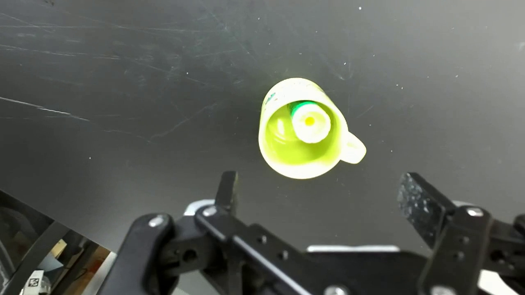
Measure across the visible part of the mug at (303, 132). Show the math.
True span ≈ 8.5 cm
Opposite edges: (265, 160), (338, 108)
Span in the image = √((338 − 265)² + (160 − 108)²) = 90 px
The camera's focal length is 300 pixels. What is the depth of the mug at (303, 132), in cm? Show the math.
Depth = focal length × true span / span in the image = 300 × 8.5 / 90 = 28.3 cm
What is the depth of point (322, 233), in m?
0.457
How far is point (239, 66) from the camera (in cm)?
35.6
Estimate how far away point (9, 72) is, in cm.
36.3
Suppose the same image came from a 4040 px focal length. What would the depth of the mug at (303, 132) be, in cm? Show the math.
Depth = focal length × true span / span in the image = 4040 × 8.5 / 90 = 381.6 cm
